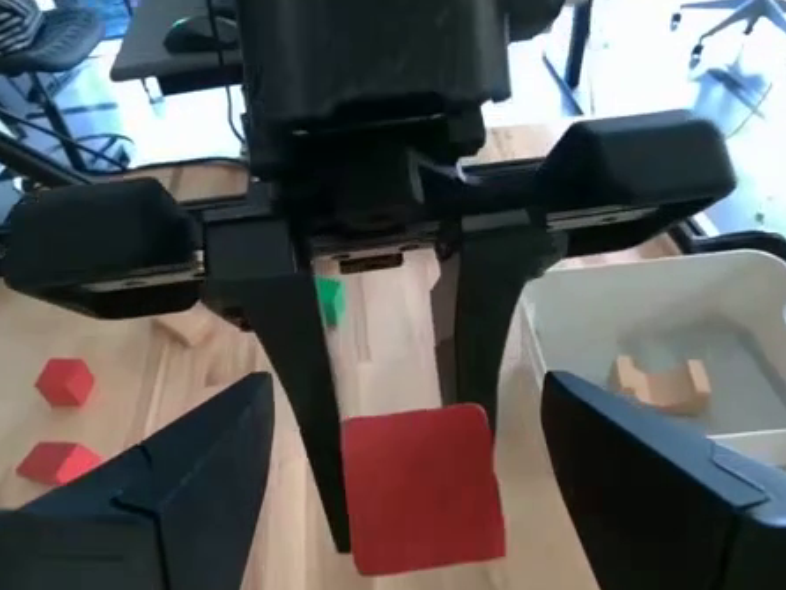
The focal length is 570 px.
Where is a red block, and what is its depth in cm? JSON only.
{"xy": [422, 481], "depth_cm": 12.4}
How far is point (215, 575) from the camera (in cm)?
7.7
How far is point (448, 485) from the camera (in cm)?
12.4
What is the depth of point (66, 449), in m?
0.427
